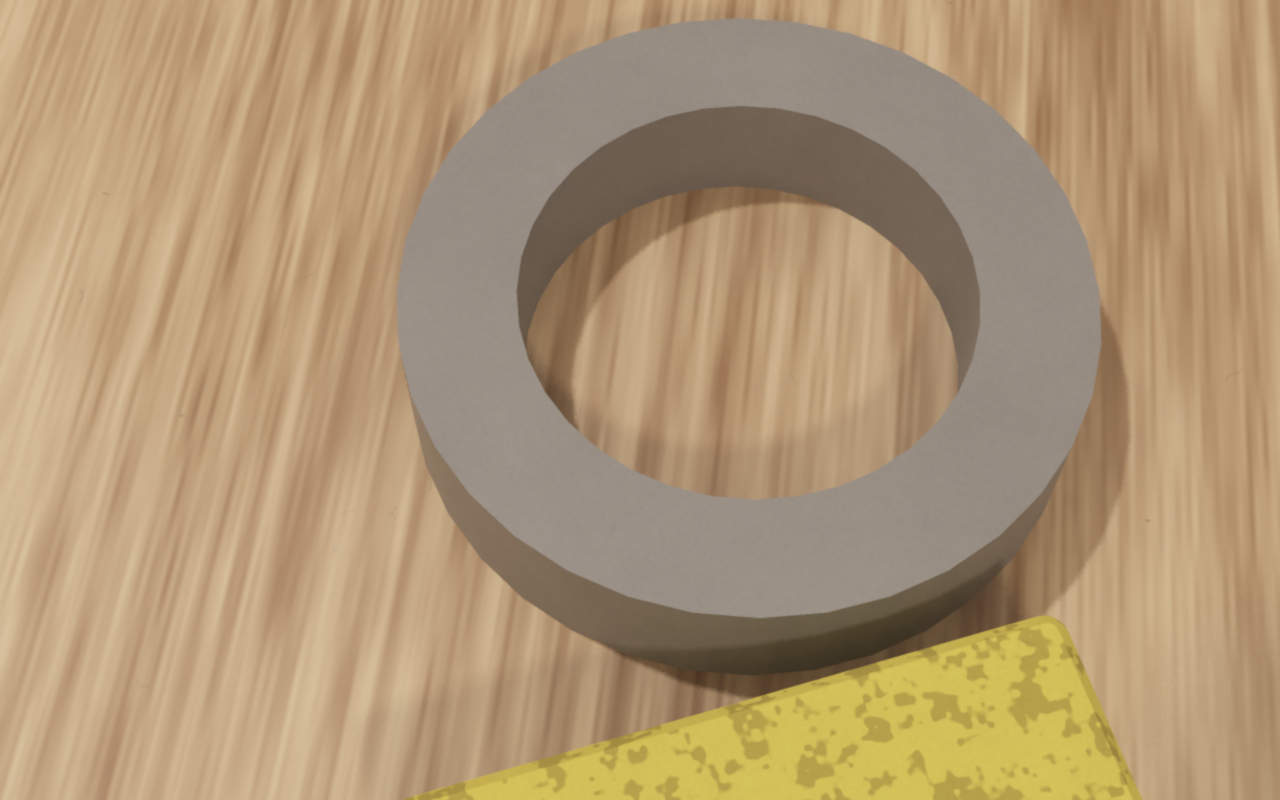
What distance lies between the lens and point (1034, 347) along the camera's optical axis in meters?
0.305

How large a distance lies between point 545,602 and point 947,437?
69 mm

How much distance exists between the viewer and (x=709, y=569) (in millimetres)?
286

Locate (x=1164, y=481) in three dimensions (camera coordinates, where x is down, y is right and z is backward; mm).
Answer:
(14, 89, -321)

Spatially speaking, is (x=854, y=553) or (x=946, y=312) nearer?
(x=854, y=553)

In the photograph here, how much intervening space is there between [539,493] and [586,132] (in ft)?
0.228

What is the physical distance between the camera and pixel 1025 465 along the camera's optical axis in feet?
0.968

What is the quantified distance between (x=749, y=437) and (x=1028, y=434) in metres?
0.050

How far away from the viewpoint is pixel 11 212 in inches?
13.63

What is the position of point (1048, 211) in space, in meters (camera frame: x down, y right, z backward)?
(-0.032, 0.069, -0.318)

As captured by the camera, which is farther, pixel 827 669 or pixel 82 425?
pixel 82 425

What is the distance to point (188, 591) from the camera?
1.017ft

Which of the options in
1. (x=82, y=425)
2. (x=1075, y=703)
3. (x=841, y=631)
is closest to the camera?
(x=1075, y=703)

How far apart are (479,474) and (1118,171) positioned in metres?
0.139

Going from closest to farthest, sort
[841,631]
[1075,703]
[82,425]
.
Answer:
[1075,703], [841,631], [82,425]

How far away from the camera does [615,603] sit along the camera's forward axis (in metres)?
0.289

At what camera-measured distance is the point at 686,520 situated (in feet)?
0.952

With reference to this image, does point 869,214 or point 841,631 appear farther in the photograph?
point 869,214

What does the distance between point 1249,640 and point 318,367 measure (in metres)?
0.163

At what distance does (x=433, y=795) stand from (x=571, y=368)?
92mm

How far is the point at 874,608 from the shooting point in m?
0.287

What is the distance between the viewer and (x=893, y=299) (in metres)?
0.338

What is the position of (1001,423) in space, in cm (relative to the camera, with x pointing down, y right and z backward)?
(0.4, 5.7, -29.9)
